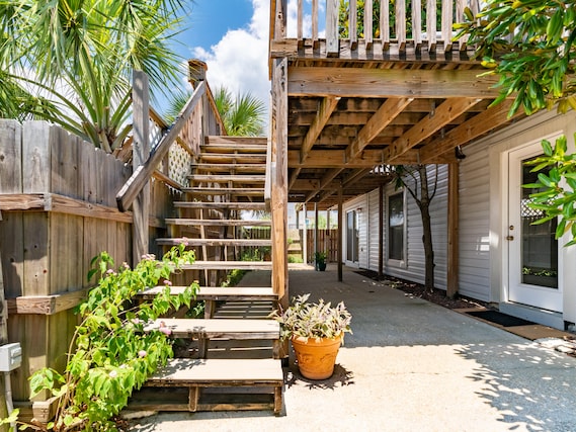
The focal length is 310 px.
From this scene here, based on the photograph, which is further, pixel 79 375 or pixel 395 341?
pixel 395 341

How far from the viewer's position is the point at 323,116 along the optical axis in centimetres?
335

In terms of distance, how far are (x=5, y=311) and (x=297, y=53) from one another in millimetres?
2614

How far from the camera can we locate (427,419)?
1860 mm

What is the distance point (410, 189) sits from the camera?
6.35 meters

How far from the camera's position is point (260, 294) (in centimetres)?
240

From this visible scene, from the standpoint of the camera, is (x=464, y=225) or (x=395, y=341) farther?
(x=464, y=225)

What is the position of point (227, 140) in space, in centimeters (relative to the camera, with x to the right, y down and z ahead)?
(-110, -137, 556)

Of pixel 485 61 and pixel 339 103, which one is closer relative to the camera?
pixel 485 61

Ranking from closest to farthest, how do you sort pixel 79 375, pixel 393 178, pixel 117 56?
pixel 79 375
pixel 117 56
pixel 393 178

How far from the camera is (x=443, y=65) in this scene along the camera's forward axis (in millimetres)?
2792

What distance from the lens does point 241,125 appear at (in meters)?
8.69

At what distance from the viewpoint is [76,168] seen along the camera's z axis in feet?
6.12

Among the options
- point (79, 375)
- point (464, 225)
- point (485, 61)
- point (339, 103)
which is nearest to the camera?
point (79, 375)

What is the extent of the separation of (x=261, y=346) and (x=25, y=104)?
3.51 m

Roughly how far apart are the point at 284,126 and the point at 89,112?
222 cm

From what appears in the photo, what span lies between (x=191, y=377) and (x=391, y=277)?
22.0ft

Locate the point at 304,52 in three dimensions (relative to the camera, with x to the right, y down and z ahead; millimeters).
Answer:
(132, -1374, 2613)

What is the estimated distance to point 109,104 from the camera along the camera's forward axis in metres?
3.28

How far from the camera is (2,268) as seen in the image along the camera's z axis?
1.59 m

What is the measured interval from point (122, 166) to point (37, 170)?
34.8 inches

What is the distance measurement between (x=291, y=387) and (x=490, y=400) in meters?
1.30

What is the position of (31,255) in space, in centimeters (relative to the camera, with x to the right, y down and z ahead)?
(-138, 21, 161)
